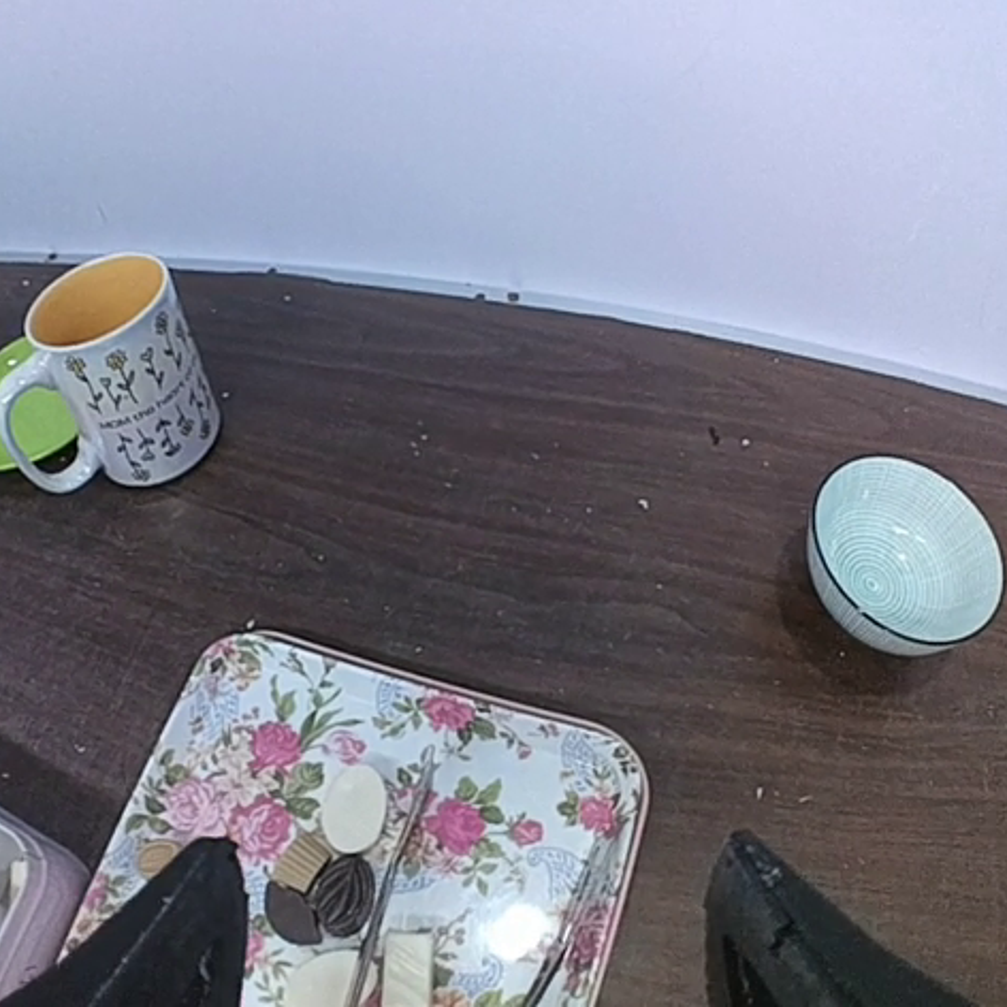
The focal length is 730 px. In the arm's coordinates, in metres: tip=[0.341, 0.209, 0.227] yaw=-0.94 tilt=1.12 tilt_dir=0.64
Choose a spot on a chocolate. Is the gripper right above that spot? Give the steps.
Chocolate: at (344, 888)
Spot straight below the gripper: (488, 958)
Error right in the picture ≈ -0.058 m
Error up in the picture ≈ 0.027 m
Picture right, in the arm's axes = (cos(yaw), sin(yaw)) = (cos(-0.94), sin(-0.94)) = (0.590, -0.808)
Picture up, in the arm's axes = (-sin(yaw), cos(yaw)) = (0.808, 0.590)
Move = error right · picture right + error up · picture up = -0.058 · (0.590, -0.808) + 0.027 · (0.808, 0.590) = (-0.012, 0.063) m
Goal = tip + move = (0.341, 0.209) + (-0.012, 0.063) = (0.329, 0.272) m
Length of the move = √((-0.012)² + 0.063²) = 0.064 m
Lined up (within 0.02 m)? 0.064 ≥ 0.02, so no
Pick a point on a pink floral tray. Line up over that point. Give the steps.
Pink floral tray: at (276, 709)
Spot straight below the gripper: (488, 958)
Error right in the picture ≈ -0.099 m
Error up in the picture ≈ 0.114 m
Picture right, in the arm's axes = (cos(yaw), sin(yaw)) = (cos(-0.94), sin(-0.94)) = (0.590, -0.808)
Picture up, in the arm's axes = (-sin(yaw), cos(yaw)) = (0.808, 0.590)
Move = error right · picture right + error up · picture up = -0.099 · (0.590, -0.808) + 0.114 · (0.808, 0.590) = (0.034, 0.147) m
Goal = tip + move = (0.341, 0.209) + (0.034, 0.147) = (0.375, 0.356) m
Length of the move = √(0.034² + 0.147²) = 0.151 m
Lined up to begin with (within 0.02 m)? 0.151 ≥ 0.02, so no
